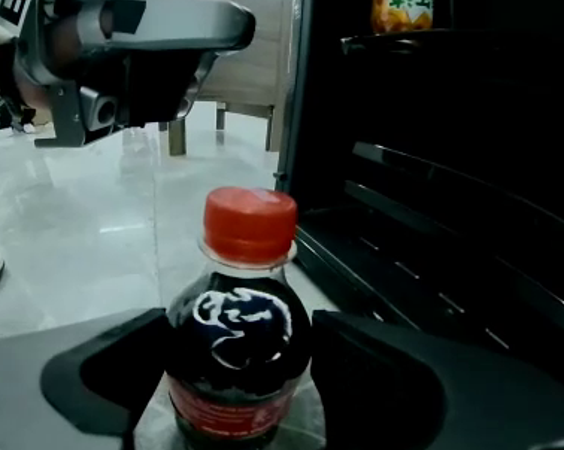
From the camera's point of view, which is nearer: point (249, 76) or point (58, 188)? point (58, 188)
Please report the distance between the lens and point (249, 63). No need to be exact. ~70 cm
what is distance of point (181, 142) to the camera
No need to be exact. ~70 cm
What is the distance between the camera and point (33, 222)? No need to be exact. ~25 cm
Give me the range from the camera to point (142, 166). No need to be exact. ~55 cm
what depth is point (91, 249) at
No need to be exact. ~24 cm
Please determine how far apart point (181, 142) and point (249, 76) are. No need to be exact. ~36 cm
